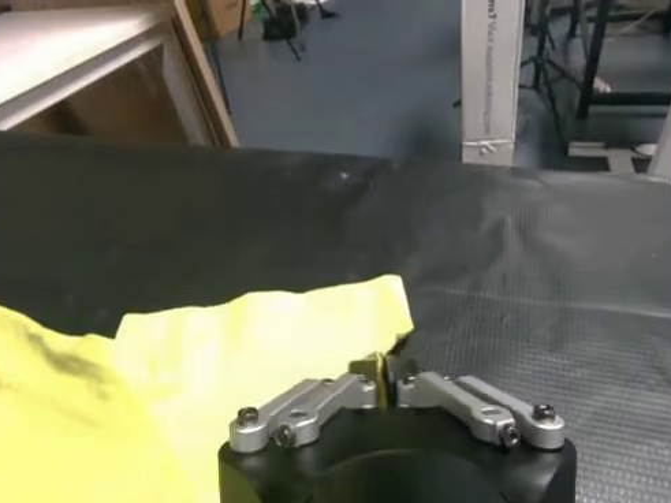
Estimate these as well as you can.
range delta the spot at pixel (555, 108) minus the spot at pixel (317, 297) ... 1.52m.
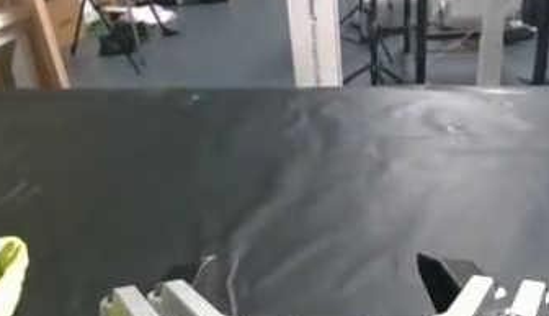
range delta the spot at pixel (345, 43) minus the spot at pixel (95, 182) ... 3.10m.
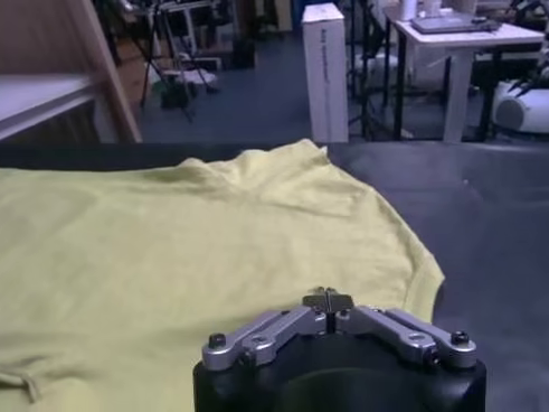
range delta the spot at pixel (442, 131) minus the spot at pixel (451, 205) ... 2.13m.
